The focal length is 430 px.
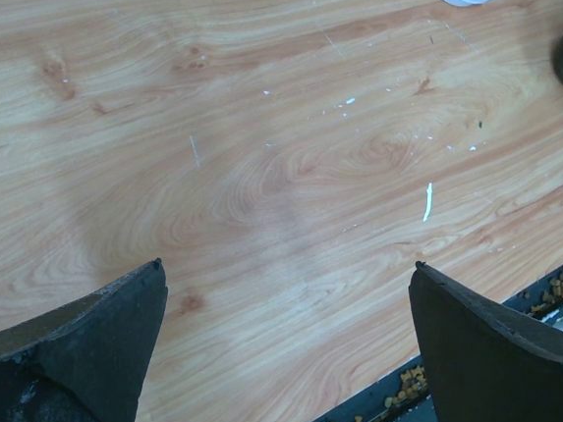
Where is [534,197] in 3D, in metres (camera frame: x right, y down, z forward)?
(0.241, -0.013, 0.396)

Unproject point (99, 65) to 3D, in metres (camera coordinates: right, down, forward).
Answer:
(-0.120, -0.096, 0.284)

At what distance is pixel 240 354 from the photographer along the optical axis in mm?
293

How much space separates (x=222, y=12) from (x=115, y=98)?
103 millimetres

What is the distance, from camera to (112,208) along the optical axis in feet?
0.91

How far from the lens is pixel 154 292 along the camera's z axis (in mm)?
135

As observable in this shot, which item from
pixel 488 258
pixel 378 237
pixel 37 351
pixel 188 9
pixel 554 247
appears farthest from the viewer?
pixel 554 247

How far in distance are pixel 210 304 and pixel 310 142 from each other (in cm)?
14.1

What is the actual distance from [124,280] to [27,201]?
0.596ft

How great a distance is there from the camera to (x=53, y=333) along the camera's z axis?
8.4cm

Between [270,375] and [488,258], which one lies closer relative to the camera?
[270,375]

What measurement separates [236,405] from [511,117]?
0.35m

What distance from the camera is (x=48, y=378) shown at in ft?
0.25

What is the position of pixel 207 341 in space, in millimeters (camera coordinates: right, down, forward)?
(-50, 88, 287)

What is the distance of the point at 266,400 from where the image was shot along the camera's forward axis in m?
0.30

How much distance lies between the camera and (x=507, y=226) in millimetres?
382

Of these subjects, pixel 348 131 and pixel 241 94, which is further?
pixel 348 131

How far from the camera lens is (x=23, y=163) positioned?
0.866 feet

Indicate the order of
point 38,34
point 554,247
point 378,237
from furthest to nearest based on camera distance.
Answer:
point 554,247 → point 378,237 → point 38,34

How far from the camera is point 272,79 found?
323mm

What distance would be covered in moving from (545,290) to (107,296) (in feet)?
1.43

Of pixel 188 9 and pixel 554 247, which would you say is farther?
pixel 554 247

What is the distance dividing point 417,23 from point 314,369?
0.30m
